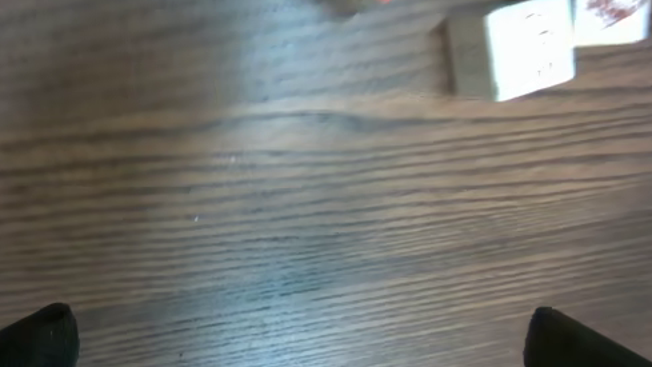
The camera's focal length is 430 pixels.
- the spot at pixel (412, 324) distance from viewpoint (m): 0.206
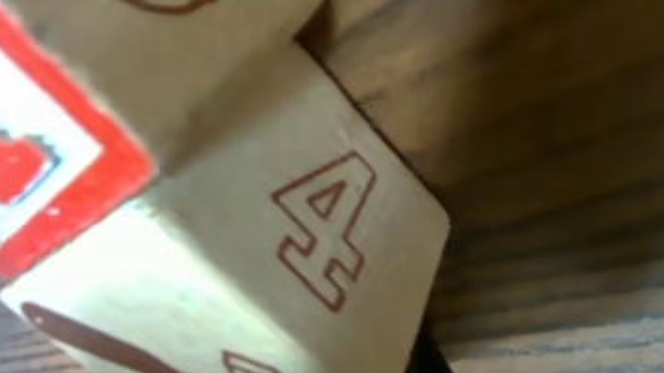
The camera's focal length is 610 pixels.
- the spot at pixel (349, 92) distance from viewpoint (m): 0.071
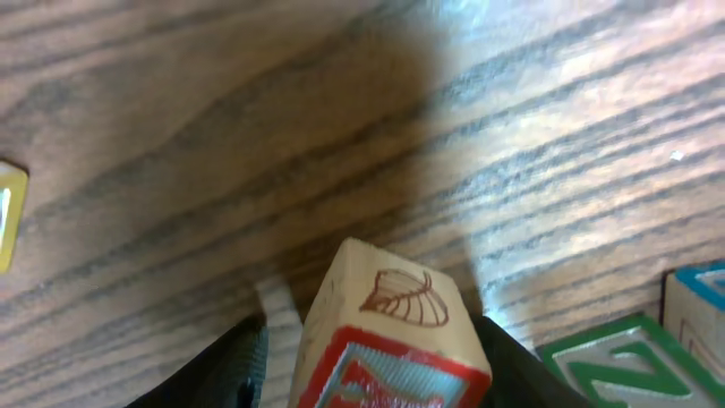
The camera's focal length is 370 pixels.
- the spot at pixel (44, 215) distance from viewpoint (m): 0.085
